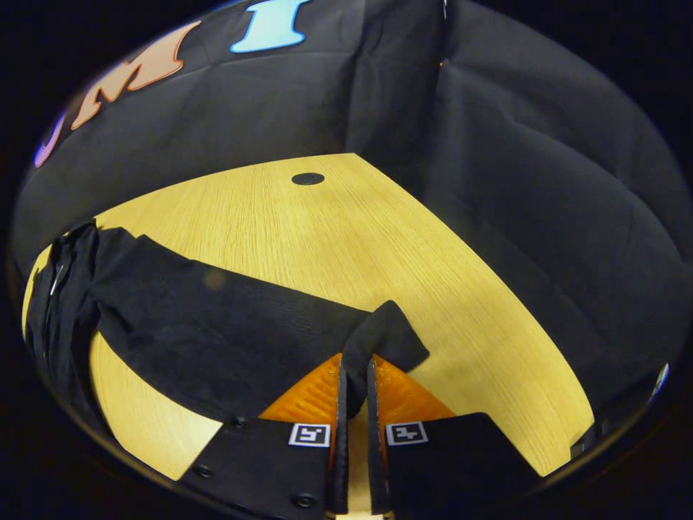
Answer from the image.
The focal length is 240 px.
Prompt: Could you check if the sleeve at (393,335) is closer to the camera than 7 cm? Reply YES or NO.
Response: NO.

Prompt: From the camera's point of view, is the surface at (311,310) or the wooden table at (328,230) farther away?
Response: The wooden table at (328,230).

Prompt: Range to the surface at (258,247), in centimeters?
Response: About 22.6 cm.

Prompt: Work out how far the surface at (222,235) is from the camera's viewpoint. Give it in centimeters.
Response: About 24.4 cm.

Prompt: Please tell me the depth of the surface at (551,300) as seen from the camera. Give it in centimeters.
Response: About 43.1 cm.

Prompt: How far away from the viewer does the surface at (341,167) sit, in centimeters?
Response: About 40.9 cm.

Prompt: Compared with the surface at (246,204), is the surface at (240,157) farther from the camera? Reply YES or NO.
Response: YES.

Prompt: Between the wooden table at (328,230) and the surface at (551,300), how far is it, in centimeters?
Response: About 58.8 cm.

